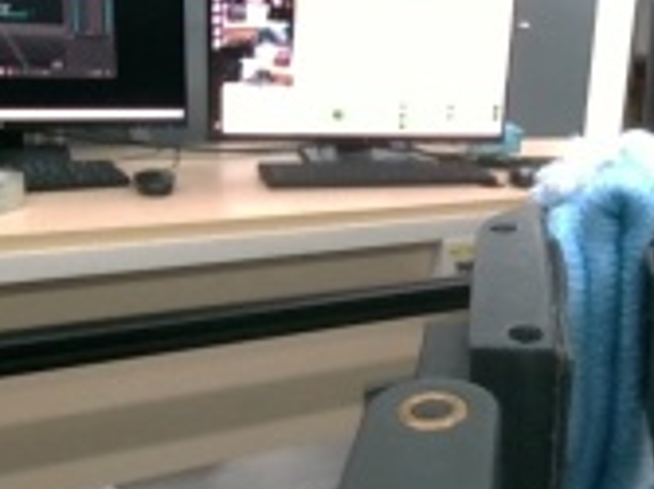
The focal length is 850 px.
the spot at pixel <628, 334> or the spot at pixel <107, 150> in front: the spot at pixel <628, 334>
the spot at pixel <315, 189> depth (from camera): 5 feet
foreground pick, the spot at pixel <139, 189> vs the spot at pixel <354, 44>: the spot at pixel <139, 189>
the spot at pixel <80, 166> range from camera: 5 feet
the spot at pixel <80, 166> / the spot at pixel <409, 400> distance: 5 feet
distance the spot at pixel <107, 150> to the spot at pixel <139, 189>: 1 foot
